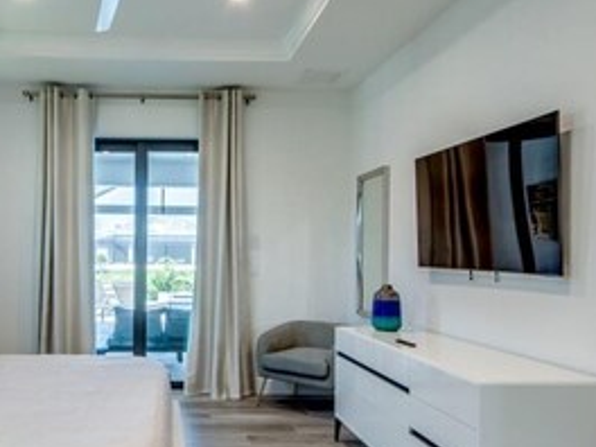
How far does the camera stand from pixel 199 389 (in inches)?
200

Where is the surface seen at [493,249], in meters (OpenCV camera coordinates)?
(0.90, 0.12, 3.14)

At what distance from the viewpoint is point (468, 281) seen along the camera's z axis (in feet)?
11.7

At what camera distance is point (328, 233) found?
5523 mm

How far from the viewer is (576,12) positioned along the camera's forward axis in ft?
9.07

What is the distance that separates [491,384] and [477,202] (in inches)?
42.2

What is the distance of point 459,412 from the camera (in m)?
2.61

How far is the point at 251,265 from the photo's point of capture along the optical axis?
5325mm

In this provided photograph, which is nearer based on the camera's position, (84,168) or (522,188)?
(522,188)

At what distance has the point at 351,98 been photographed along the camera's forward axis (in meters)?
5.57

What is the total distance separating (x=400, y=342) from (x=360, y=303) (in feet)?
5.87

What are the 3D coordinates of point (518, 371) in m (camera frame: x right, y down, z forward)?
(0.86, 0.60, 2.70)

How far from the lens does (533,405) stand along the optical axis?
98.2 inches

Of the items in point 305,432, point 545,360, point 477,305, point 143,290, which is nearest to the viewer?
point 545,360

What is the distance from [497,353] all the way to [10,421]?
2262 mm

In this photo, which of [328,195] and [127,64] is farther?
[328,195]

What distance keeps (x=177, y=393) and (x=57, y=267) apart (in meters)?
1.49

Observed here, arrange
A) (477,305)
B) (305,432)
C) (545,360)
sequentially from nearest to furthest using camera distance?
(545,360)
(477,305)
(305,432)

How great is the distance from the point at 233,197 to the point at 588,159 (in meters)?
3.02

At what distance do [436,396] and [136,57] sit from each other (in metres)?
3.09

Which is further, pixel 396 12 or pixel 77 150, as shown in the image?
pixel 77 150

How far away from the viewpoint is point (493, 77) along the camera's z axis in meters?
3.35

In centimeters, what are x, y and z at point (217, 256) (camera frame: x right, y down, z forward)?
(-72, 28, 515)
